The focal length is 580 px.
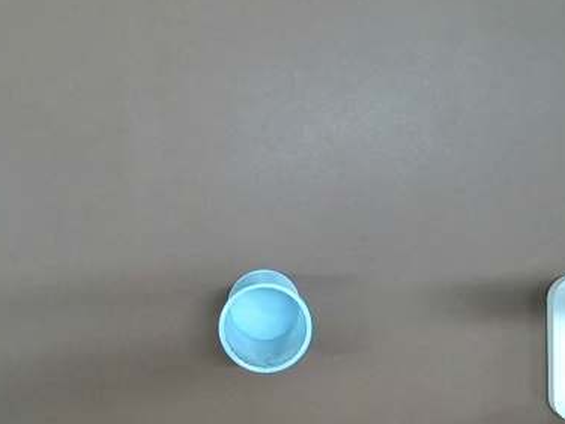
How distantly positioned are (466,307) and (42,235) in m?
0.487

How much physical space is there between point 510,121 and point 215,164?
325mm

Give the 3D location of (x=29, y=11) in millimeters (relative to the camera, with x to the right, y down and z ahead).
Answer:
(-276, -218, 636)

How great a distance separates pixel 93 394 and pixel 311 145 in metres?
0.381

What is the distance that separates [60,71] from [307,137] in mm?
280

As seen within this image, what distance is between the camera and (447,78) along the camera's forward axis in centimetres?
65.2

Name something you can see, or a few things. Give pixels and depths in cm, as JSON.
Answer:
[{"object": "pale blue cup", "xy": [266, 321], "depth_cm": 64.7}]

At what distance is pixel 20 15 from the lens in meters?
0.636

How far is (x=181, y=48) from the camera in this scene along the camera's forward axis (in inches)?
25.29

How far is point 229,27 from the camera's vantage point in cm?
64.3

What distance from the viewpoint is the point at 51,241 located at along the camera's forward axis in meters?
0.646

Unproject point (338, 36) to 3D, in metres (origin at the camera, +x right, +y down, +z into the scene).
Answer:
(0.060, -0.187, 0.647)

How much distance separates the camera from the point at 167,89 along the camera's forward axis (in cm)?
64.3

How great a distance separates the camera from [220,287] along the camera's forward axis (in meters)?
0.653

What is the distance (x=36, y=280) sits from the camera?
64.7 cm
